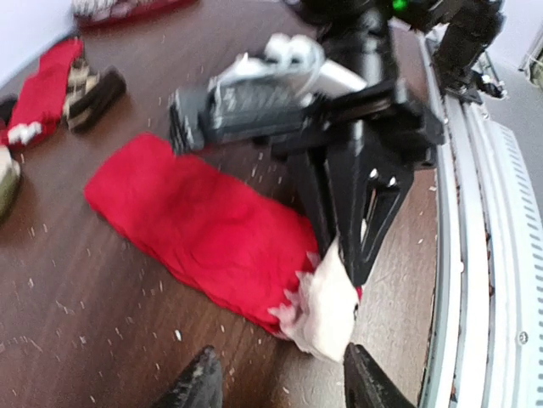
> Distance of pixel (127,374) from the lens?
(A) 6.3 centimetres (B) 13.7 centimetres (C) 2.9 centimetres
(B)
> Depth reading at the metal rail seen at (475,256)?
(A) 12.1 centimetres (B) 19.2 centimetres (C) 30.7 centimetres
(B)
> distance camera pixel (61,138)
(A) 11.1 centimetres (B) 23.8 centimetres
(B)
> Along the viewing direction, how far away is pixel (53,345)?
(A) 30.7 centimetres (B) 20.6 centimetres (C) 13.8 centimetres (D) 45.8 centimetres
(C)
> Which is further off, pixel (363,135) or pixel (462,183)?
(A) pixel (462,183) (B) pixel (363,135)
(A)
